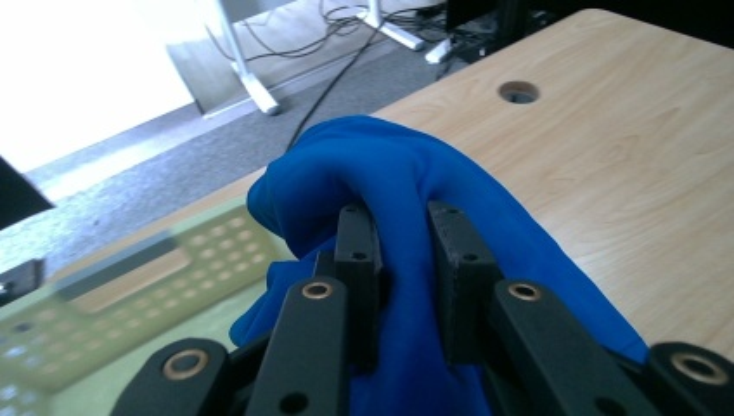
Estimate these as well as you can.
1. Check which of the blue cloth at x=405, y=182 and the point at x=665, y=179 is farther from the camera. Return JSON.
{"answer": "point at x=665, y=179"}
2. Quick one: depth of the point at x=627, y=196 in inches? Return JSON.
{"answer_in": 13.4}
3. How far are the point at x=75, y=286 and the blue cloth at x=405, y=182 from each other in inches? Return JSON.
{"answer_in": 10.1}
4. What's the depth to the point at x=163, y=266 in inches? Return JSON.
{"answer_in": 13.5}
